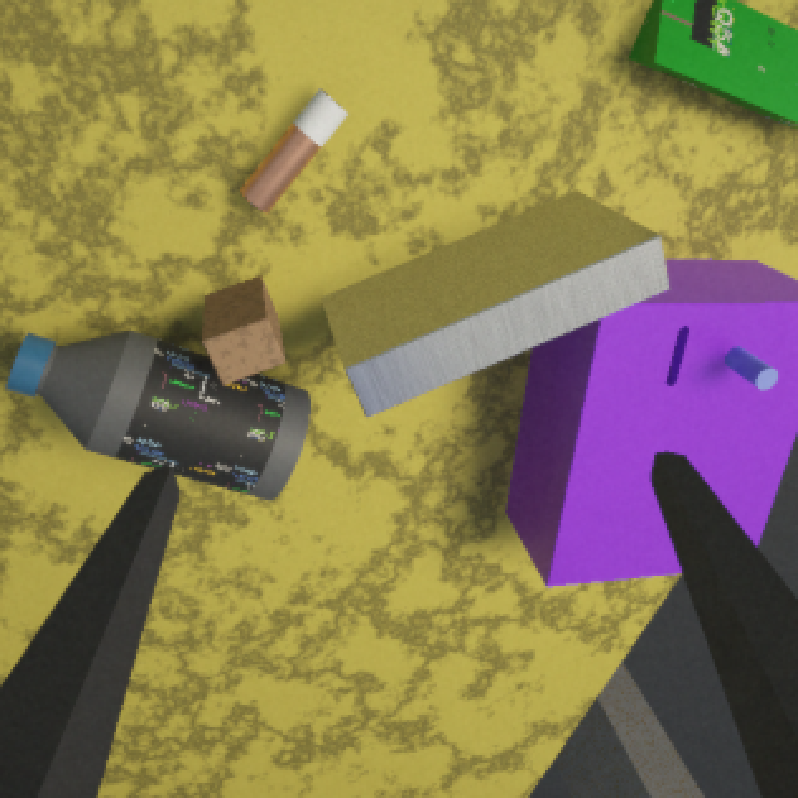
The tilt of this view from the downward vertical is 31 degrees.
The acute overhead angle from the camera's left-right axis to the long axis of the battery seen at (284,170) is 48 degrees.
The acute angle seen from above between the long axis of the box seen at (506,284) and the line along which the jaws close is 18 degrees.
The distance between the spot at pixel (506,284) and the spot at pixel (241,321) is 13 centimetres.
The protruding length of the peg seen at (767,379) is 3 centimetres.
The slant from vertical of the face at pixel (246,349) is 90 degrees.
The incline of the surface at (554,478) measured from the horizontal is 89 degrees.
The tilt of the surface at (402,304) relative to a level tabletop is 90 degrees.
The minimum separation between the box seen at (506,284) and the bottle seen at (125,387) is 3 centimetres.
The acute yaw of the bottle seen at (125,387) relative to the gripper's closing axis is 29 degrees.
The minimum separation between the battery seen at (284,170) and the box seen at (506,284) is 6 centimetres.
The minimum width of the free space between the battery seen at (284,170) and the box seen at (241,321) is 4 centimetres.
